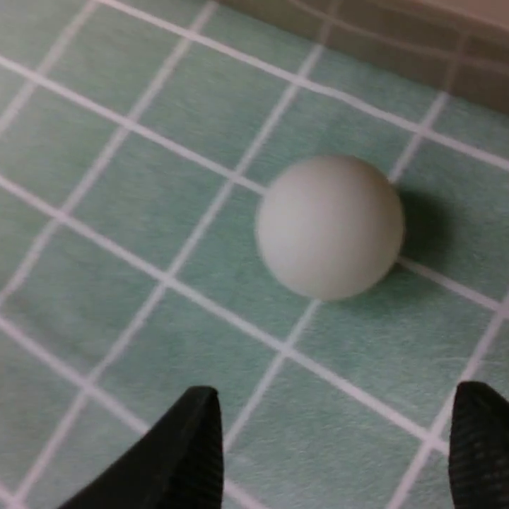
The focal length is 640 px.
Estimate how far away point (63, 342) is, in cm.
21.7
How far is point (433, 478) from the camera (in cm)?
17.4
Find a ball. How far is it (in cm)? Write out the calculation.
Pixel: (331, 220)
Opposite edges: (329, 155), (329, 300)
Size in pixels = 300 − 155 = 145 px
True size ≈ 4.1 cm
Depth = focal length × true size ÷ size in pixels = 640 × 4.1 ÷ 145 = 18.1 cm
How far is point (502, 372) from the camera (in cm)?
17.9
